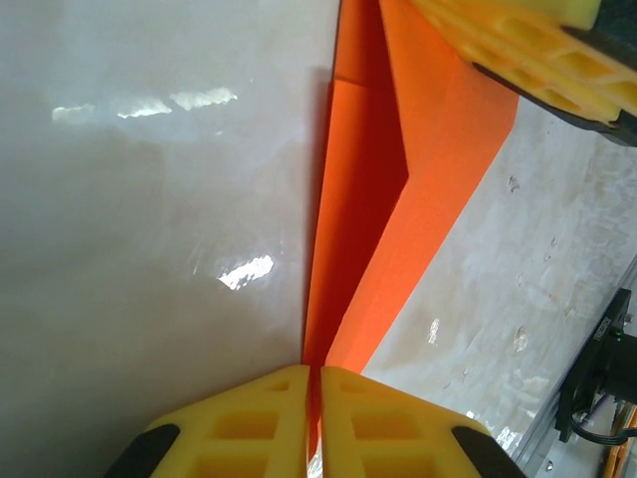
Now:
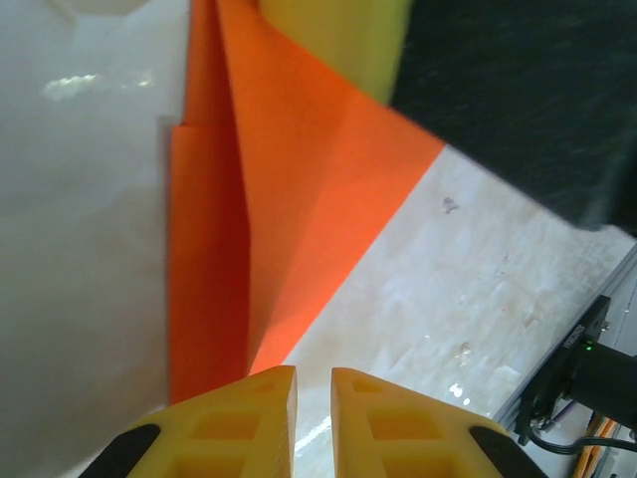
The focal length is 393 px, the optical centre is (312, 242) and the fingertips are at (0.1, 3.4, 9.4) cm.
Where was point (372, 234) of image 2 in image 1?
[458, 208]
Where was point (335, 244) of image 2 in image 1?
[433, 215]
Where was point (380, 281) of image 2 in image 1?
[462, 256]
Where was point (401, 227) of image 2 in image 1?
[479, 203]
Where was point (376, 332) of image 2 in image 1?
[458, 308]
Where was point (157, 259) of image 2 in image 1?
[304, 217]
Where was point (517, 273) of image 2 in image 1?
[560, 258]
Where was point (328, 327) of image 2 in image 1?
[423, 300]
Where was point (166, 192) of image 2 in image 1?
[316, 148]
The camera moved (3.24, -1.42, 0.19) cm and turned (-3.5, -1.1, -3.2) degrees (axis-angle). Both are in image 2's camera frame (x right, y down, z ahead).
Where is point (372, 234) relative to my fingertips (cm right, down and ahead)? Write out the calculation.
In image 1: (458, 208)
Lens distortion: small
With the camera's turn undone = (458, 208) rotated by (3.5, 1.1, 3.2) degrees = (470, 192)
Parallax in x = 470 − 372 = 98 px
Pixels from centre = 470 − 312 = 158 px
Depth = (focal length × move right − pixels from centre × move ahead) / parallax = (393 × 3.24 − 158 × 0.19) / 98 = (1273.32 − 30.02) / 98 = 1243.3 / 98 = 12.7 cm
Right of the camera = (x − centre x) × depth / focal length = (372 − 312) × 12.7 / 393 = 1.9 cm
Down from the camera = (y − centre y) × depth / focal length = (234 − 242) × 12.7 / 393 = -0.3 cm
From the fingertips = (right, down, depth) − fingertips = (1.9, -0.3, 12.7) − (0.1, 3.4, 9.4) = (1.8, -3.7, 3.3) cm
Between the fingers? no
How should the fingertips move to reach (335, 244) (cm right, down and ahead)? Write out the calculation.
In image 1: (433, 215)
Lens distortion: small
With the camera's turn undone = (433, 215) rotated by (3.5, 1.1, 3.2) degrees = (444, 198)
Parallax in x = 444 − 335 = 109 px
Pixels from centre = 444 − 312 = 132 px
Depth = (focal length × move right − pixels from centre × move ahead) / parallax = (393 × 3.24 − 132 × 0.19) / 109 = (1273.32 − 25.08) / 109 = 1248.24 / 109 = 11.5 cm
Right of the camera = (x − centre x) × depth / focal length = (335 − 312) × 11.5 / 393 = 0.7 cm
Down from the camera = (y − centre y) × depth / focal length = (244 − 242) × 11.5 / 393 = 0.1 cm
From the fingertips = (right, down, depth) − fingertips = (0.7, 0.1, 11.5) − (0.1, 3.4, 9.4) = (0.6, -3.3, 2.1) cm
Between the fingers? no
